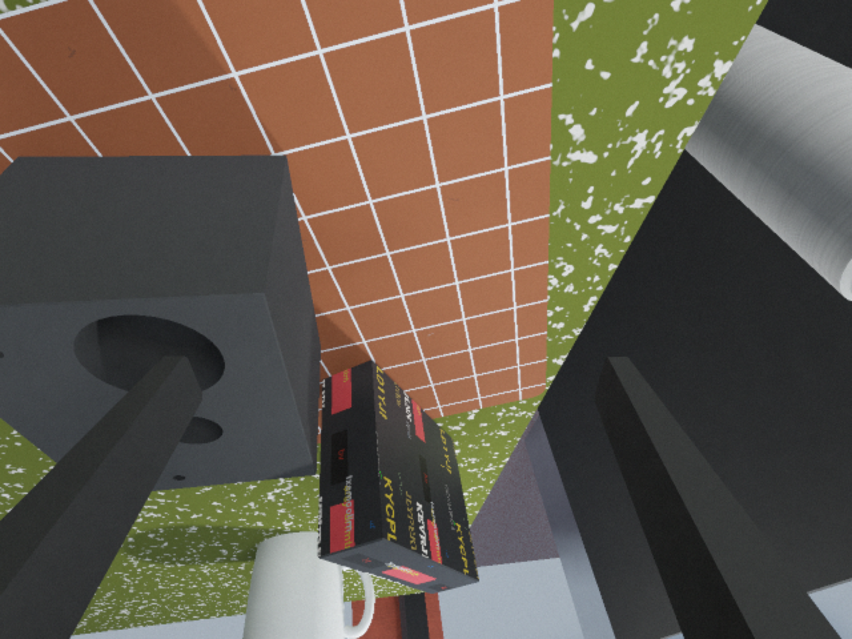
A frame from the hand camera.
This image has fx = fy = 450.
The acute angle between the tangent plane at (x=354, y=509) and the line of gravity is 0 deg.
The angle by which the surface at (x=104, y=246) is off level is 90 deg.
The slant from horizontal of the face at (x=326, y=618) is 89 deg.
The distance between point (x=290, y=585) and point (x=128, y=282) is 42 cm.
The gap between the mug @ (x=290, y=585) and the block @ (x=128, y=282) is 30 cm.
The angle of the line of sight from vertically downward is 48 deg.
